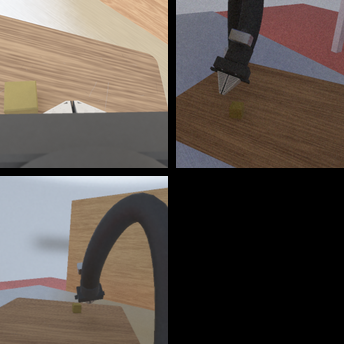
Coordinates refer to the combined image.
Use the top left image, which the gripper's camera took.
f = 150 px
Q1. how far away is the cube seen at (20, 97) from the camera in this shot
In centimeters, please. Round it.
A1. ~12 cm

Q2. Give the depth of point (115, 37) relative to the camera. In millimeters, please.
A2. ~244 mm

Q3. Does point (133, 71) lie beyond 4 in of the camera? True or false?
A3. true

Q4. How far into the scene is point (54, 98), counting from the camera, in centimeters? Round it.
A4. ~16 cm

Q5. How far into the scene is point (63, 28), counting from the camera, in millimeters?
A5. ~219 mm

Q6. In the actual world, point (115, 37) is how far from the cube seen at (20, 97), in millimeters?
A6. ~183 mm

